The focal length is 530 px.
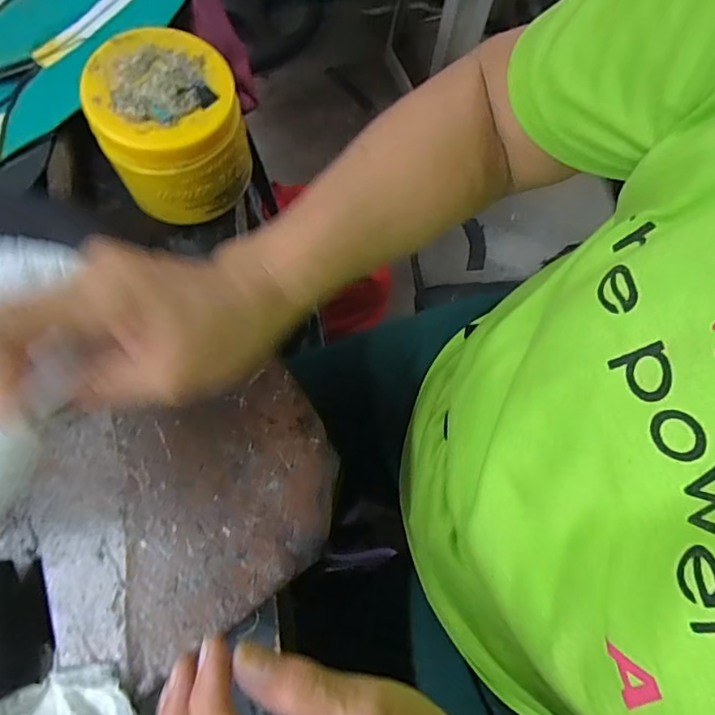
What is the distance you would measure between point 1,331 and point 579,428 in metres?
0.231

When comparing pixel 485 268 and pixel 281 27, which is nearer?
pixel 485 268

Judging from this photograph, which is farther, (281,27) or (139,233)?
(281,27)

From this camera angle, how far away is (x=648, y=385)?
208 millimetres

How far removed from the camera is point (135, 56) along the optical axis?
0.323m

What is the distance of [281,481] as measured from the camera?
32.6 centimetres

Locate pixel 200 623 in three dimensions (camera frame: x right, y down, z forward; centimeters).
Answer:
(-9.1, 15.4, 30.0)

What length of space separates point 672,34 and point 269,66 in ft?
4.585

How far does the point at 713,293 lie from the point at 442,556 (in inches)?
9.44

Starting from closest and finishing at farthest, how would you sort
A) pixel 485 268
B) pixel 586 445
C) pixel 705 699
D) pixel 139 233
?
pixel 705 699 → pixel 586 445 → pixel 139 233 → pixel 485 268

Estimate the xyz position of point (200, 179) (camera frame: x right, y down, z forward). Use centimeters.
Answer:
(-10.6, -12.0, 34.9)

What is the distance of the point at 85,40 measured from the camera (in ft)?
1.282

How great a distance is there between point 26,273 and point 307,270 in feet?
0.543

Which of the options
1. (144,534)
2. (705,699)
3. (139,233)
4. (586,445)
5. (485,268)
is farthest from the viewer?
(485,268)

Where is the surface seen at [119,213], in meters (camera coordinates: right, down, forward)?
(-0.185, -0.111, 0.398)

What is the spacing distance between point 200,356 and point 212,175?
184 millimetres

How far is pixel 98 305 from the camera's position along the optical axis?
0.628ft

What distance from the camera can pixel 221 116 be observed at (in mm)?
327

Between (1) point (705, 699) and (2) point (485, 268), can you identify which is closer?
(1) point (705, 699)

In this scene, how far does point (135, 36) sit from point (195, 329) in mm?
238

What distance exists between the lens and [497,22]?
131.8 cm

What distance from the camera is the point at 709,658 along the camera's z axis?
19.0 cm

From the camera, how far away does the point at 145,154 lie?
0.319 metres
